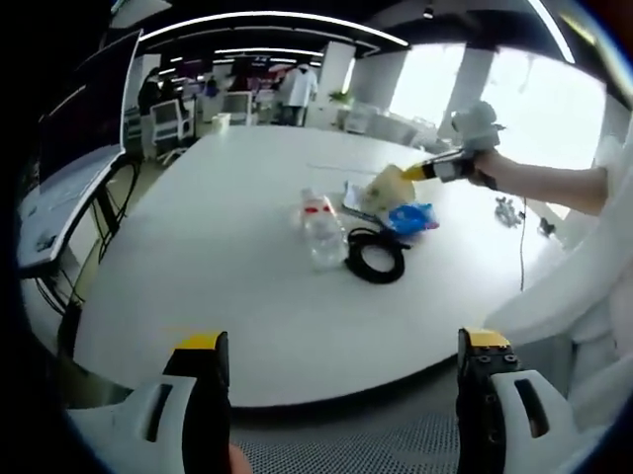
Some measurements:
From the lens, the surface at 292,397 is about 16.5 cm away.
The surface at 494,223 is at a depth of 63.8 cm.
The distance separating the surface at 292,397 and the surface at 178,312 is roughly 16.9 cm.
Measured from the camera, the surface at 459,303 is 30.4 cm away.
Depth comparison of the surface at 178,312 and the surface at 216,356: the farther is the surface at 178,312.
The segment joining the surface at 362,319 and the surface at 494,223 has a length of 70.7 cm.
